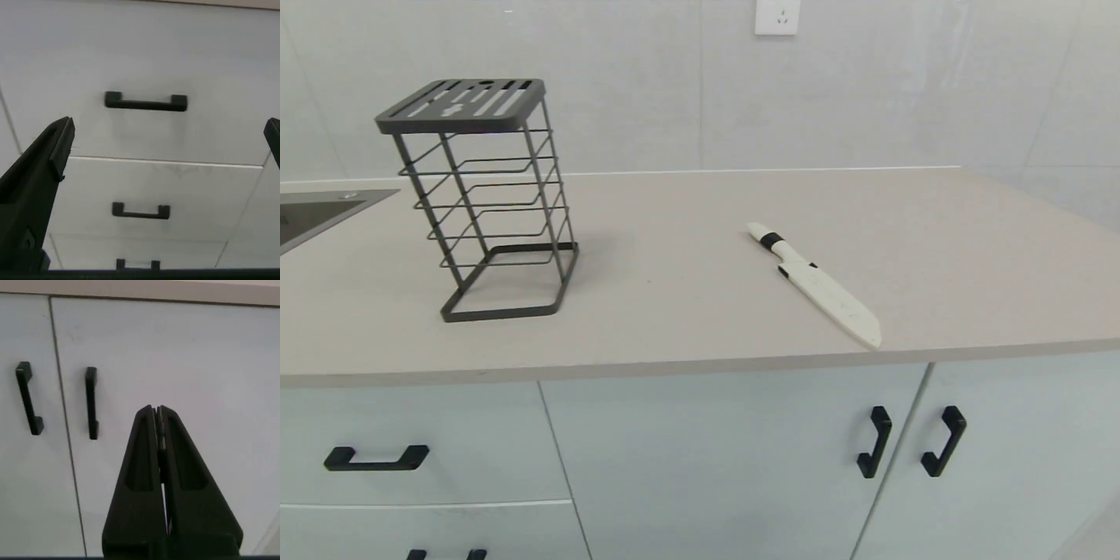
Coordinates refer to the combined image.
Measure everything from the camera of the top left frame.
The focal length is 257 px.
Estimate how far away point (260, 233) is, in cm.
49.6
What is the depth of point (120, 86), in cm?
30.3
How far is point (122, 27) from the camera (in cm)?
26.1
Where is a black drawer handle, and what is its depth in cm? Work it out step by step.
Pixel: (145, 105)
Opposite edges: (104, 99), (187, 103)
Span in pixels = √((187 − 104)² + (103 − 99)²) = 83 px
Physical span ≈ 9.6 cm
Distance from the camera = focal length × physical span ÷ span in pixels = 257 × 9.6 ÷ 83 = 29.7 cm
